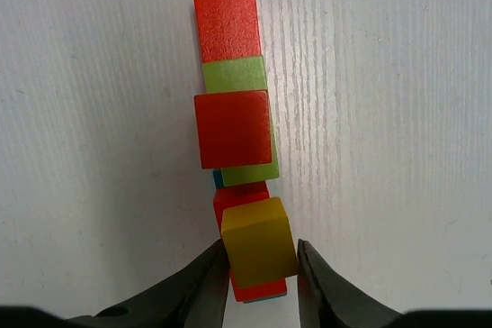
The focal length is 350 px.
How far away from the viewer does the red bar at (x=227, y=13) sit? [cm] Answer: 14.2
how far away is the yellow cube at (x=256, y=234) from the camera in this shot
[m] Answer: 0.128
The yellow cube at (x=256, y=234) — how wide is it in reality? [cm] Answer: 2.4
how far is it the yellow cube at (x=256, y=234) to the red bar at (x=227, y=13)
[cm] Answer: 9.1
